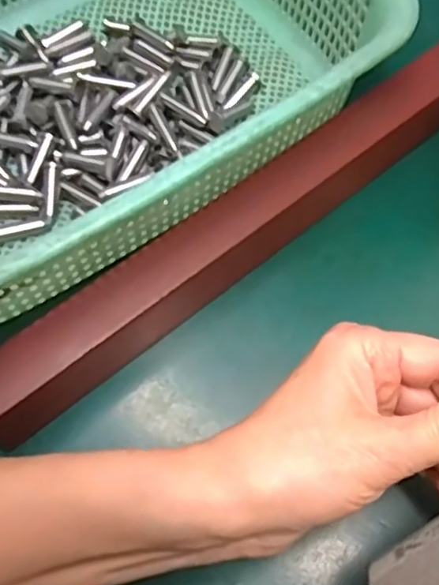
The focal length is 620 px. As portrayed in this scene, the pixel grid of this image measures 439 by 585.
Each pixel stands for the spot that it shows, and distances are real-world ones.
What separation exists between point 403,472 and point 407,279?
15.0 centimetres

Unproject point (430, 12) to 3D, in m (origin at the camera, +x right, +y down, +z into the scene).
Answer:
(0.141, -0.187, 0.405)

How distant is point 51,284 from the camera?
11.38 inches

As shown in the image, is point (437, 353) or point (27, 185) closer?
point (437, 353)

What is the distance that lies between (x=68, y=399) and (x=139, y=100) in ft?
0.544

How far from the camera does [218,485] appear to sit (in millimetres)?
201

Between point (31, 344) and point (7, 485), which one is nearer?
point (7, 485)

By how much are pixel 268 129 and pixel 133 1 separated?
0.185 m

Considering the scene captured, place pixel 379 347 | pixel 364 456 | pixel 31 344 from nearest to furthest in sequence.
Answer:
pixel 364 456 → pixel 379 347 → pixel 31 344

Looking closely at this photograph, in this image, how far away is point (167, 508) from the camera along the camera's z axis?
0.656 ft

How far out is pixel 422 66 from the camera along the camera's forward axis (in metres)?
0.327

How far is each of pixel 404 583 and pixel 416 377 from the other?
69 millimetres

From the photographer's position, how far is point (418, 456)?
19.8 centimetres

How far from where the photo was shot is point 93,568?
22.4 cm

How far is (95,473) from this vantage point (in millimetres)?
215

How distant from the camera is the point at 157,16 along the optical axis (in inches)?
15.34

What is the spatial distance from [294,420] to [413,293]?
14.7 centimetres

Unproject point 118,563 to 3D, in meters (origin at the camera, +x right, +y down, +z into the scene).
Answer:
(-0.034, 0.095, 0.223)

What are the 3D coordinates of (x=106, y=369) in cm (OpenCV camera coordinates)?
(-5.1, 3.6, 29.5)

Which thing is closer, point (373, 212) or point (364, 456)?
point (364, 456)

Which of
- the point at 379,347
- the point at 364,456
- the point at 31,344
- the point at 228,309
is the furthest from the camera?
the point at 228,309

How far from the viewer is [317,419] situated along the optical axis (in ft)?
0.666

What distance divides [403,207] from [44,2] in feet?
0.806
